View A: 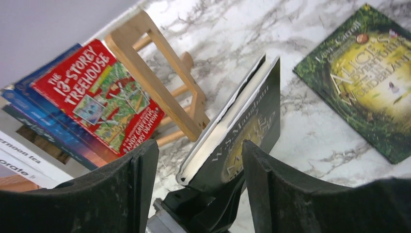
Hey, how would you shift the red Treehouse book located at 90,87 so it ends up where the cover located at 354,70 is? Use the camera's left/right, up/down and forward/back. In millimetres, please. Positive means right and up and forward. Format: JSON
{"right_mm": 442, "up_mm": 26, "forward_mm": -14}

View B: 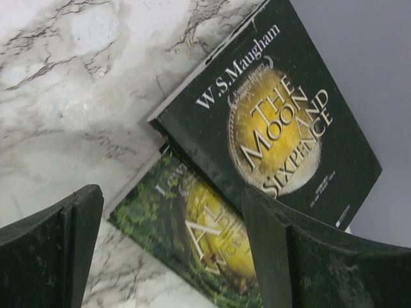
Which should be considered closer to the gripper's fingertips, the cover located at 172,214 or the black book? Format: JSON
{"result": "cover"}

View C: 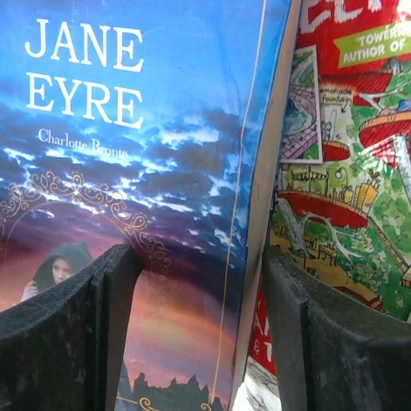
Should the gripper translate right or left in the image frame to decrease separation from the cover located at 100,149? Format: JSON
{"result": "left"}

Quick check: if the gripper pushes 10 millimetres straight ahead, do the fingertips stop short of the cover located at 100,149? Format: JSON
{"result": true}

